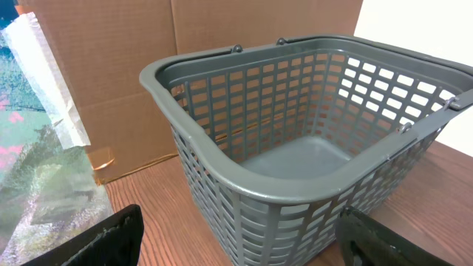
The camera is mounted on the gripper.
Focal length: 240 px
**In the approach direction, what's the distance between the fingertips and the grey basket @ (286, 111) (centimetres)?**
42.2 centimetres.

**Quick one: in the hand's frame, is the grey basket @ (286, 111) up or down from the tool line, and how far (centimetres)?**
Down by 11.5 centimetres.

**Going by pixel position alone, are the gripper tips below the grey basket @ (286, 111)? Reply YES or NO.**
YES.

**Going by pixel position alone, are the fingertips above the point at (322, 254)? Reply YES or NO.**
YES.

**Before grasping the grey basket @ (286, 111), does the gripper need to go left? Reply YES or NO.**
NO.

